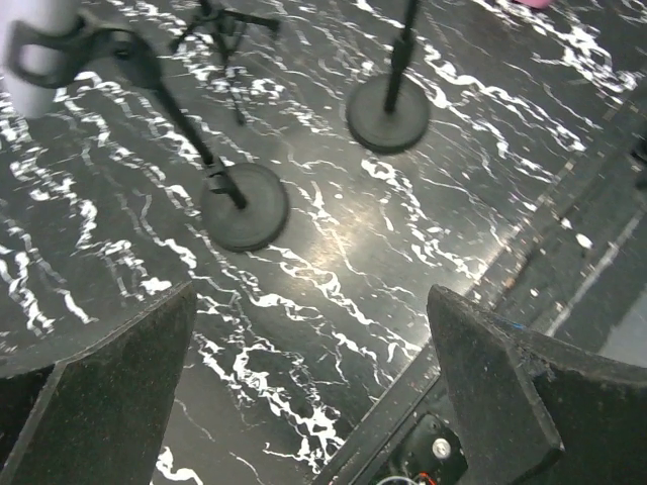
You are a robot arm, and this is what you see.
Operator: Annotating this image, I draw a line starting at the microphone @ <53, 17> and ending at the gripper. Does it head right or left?
Robot: Right.
Operator: A person stands across from the camera looking straight at it. To that person, is the microphone @ <53, 17> on the left or right side of the tripod @ <227, 24>?
Robot: Right.
Operator: A gripper starting at the camera moves straight at a fixed speed. Which of the tripod @ <227, 24> or the microphone @ <53, 17> takes more time to reach?
Robot: The tripod.
Operator: If the tripod @ <227, 24> and the microphone @ <53, 17> swapped places, would the tripod @ <227, 24> end up closer to the camera than it is now?
Robot: Yes.
